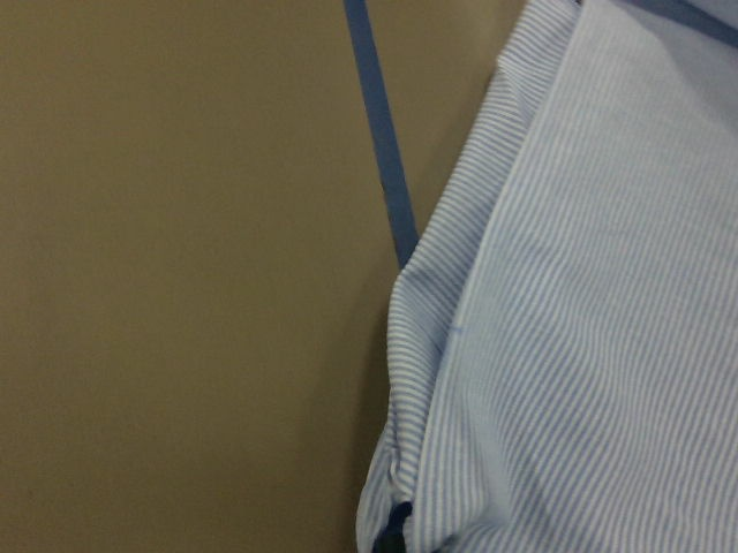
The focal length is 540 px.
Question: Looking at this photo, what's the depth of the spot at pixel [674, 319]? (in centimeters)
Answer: It's about 19.7 cm away.

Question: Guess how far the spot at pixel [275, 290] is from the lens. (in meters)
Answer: Roughly 0.186 m.

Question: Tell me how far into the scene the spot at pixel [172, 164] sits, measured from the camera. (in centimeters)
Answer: Somewhere near 19.7 cm.

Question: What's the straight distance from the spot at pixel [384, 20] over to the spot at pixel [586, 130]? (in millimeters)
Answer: Just about 98 mm.

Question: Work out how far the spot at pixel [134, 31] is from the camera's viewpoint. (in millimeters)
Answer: Close to 213 mm.

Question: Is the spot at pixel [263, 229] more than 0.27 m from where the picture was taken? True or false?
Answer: False

